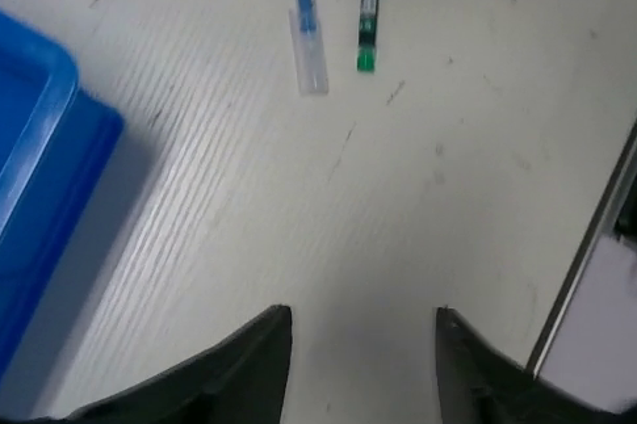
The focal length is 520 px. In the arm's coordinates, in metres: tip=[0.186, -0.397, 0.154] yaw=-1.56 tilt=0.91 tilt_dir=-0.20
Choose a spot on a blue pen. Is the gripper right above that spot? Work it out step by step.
Blue pen: pixel (309, 57)
Where the gripper would land: (309, 289)
Offset right in the image ≈ -0.001 m
Offset up in the image ≈ 0.125 m
Image right, in the arm's axes = (cos(yaw), sin(yaw)) = (cos(-1.56), sin(-1.56)) = (0.011, -1.000)
Image up, in the arm's axes = (-sin(yaw), cos(yaw)) = (1.000, 0.011)
Move = offset right × image right + offset up × image up = -0.001 × (0.011, -1.000) + 0.125 × (1.000, 0.011) = (0.125, 0.002) m
Goal = tip + move = (0.186, -0.397) + (0.125, 0.002) = (0.311, -0.395) m
Length of the move = √(0.125² + 0.002²) = 0.125 m
Lined up (within 0.02 m)? 0.125 ≥ 0.02, so no
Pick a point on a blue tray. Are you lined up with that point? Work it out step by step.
Blue tray: pixel (43, 139)
Where the gripper would land: (309, 289)
Offset right in the image ≈ -0.100 m
Offset up in the image ≈ 0.058 m
Image right, in the arm's axes = (cos(yaw), sin(yaw)) = (cos(-1.56), sin(-1.56)) = (0.011, -1.000)
Image up, in the arm's axes = (-sin(yaw), cos(yaw)) = (1.000, 0.011)
Move = offset right × image right + offset up × image up = -0.100 × (0.011, -1.000) + 0.058 × (1.000, 0.011) = (0.057, 0.101) m
Goal = tip + move = (0.186, -0.397) + (0.057, 0.101) = (0.243, -0.296) m
Length of the move = √(0.057² + 0.101²) = 0.116 m
Lined up (within 0.02 m)? 0.116 ≥ 0.02, so no
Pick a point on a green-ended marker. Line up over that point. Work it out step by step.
Green-ended marker: pixel (368, 25)
Where the gripper would land: (309, 289)
Offset right in the image ≈ 0.031 m
Offset up in the image ≈ 0.142 m
Image right, in the arm's axes = (cos(yaw), sin(yaw)) = (cos(-1.56), sin(-1.56)) = (0.011, -1.000)
Image up, in the arm's axes = (-sin(yaw), cos(yaw)) = (1.000, 0.011)
Move = offset right × image right + offset up × image up = 0.031 × (0.011, -1.000) + 0.142 × (1.000, 0.011) = (0.142, -0.029) m
Goal = tip + move = (0.186, -0.397) + (0.142, -0.029) = (0.328, -0.426) m
Length of the move = √(0.142² + (-0.029)²) = 0.145 m
Lined up before the move (within 0.02 m)? 0.145 ≥ 0.02, so no
